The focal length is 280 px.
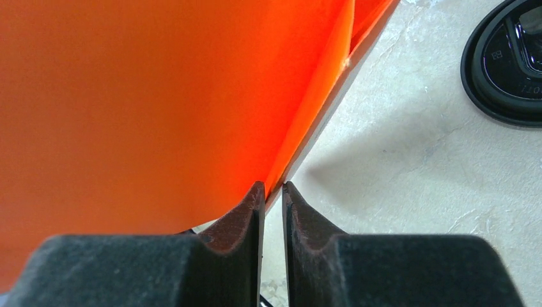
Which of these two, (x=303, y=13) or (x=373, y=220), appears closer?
(x=303, y=13)

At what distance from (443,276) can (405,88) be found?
23.2cm

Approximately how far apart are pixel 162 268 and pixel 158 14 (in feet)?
0.377

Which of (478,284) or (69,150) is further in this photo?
(69,150)

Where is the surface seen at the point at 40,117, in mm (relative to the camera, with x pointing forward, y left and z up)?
(124, 106, 18)

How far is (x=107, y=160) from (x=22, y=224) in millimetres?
58

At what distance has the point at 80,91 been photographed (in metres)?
0.123

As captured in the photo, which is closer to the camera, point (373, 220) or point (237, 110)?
point (237, 110)

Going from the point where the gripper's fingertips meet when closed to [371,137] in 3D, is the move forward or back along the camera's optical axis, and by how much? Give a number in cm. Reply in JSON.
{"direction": "forward", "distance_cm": 10.4}

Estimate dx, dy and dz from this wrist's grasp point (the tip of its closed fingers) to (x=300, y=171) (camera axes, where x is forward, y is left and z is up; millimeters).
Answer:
(162, -28, 1)

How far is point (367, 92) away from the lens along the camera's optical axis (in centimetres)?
25.6

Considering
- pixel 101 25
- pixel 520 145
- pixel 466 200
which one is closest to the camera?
pixel 101 25

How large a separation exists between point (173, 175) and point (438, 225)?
0.656 ft

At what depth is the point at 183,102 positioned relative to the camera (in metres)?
0.141

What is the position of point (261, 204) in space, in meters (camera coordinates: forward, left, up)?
(0.124, 0.006, -0.021)

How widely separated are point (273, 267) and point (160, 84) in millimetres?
275

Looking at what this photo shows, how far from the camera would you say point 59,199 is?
15.0cm

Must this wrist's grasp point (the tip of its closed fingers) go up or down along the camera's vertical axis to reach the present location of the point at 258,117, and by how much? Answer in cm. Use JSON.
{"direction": "up", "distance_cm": 3.7}

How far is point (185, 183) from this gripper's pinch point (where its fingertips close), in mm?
58

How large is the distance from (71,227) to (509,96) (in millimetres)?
279

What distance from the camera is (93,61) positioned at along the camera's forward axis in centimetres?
11.7

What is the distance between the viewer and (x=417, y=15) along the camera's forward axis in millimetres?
225

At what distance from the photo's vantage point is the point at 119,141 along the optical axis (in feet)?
0.475

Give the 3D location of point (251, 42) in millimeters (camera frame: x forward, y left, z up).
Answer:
(128, 11, 53)

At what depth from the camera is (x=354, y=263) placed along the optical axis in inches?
1.28

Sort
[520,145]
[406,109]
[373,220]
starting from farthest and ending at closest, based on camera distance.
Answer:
[373,220], [406,109], [520,145]

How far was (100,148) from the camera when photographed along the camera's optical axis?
0.144m
